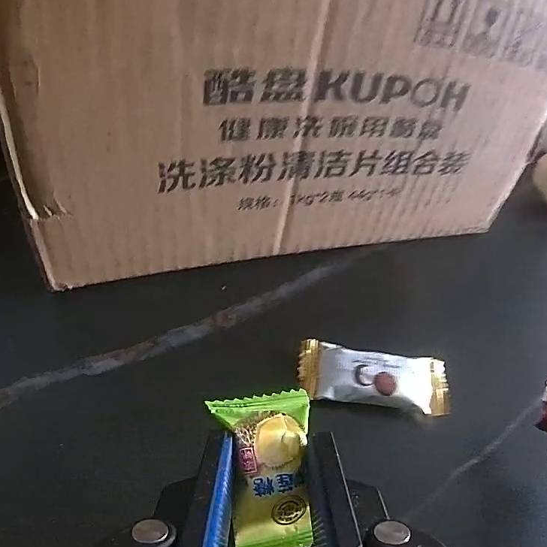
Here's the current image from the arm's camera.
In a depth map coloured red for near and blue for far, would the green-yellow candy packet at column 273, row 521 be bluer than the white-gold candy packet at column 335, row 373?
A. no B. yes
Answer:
A
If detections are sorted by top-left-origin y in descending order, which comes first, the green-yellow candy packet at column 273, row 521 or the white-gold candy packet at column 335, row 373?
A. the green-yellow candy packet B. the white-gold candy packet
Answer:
A
